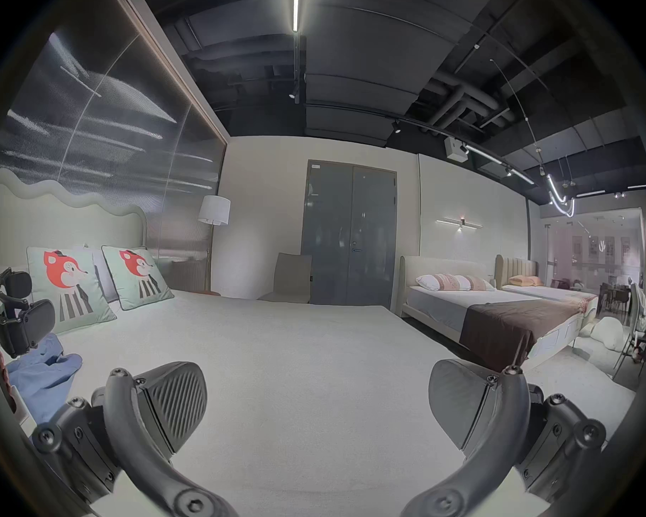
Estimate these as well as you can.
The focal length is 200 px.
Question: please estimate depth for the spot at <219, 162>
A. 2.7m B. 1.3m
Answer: A. 2.7m

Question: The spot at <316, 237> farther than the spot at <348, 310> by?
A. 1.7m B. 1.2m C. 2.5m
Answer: A. 1.7m

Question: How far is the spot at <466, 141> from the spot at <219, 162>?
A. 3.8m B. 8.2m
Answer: A. 3.8m

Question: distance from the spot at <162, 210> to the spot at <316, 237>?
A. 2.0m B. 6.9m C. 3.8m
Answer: A. 2.0m

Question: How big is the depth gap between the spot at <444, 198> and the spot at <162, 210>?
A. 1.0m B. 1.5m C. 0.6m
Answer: B. 1.5m

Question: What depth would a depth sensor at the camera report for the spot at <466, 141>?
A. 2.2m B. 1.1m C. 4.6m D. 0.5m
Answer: A. 2.2m

